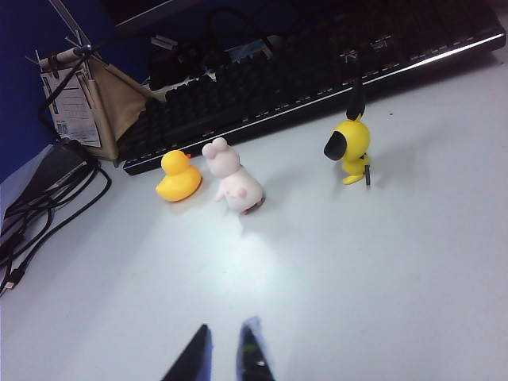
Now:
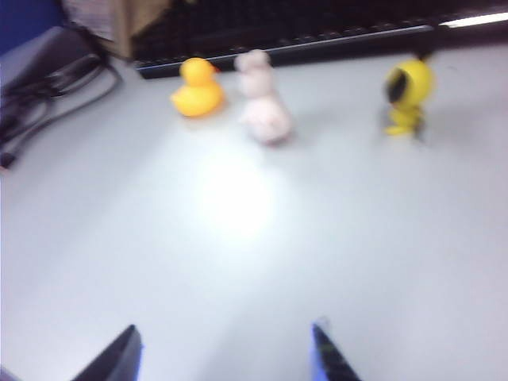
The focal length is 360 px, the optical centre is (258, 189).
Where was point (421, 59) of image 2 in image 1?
[356, 117]
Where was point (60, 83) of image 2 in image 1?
[59, 194]
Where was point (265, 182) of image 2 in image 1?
[247, 247]
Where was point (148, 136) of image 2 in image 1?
[141, 226]
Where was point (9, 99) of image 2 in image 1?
[14, 218]
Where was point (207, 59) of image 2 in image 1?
[183, 149]
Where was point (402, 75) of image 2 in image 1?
[339, 135]
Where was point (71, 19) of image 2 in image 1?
[63, 136]
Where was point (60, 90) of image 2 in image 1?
[60, 200]
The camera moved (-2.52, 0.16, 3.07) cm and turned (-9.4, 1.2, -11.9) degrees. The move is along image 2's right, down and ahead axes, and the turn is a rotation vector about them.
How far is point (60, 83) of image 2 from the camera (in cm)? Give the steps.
In image 1: (59, 194)
Lens distortion: small
Without the rotation = (59, 194) rotated by (9.4, -1.2, 11.9) degrees = (54, 91)
Shift in y = 91 - 83 = 8 px, too small to triangulate
Estimated depth: about 48.8 cm
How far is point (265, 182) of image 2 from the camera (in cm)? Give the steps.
In image 1: (247, 247)
Lens distortion: small
Without the rotation = (247, 247) rotated by (9.4, -1.2, 11.9) degrees = (234, 184)
Shift in x = 234 - 265 = -31 px
Pixels from centre = 234 - 258 = -24 px
Depth = (focal length * move right - pixels from centre * move ahead) / shift = (360 * (-2.52) - (-24) * 3.07) / (-31) = (-907.2 - (-73.68)) / (-31) = -833.52 / (-31) = 26.9 cm
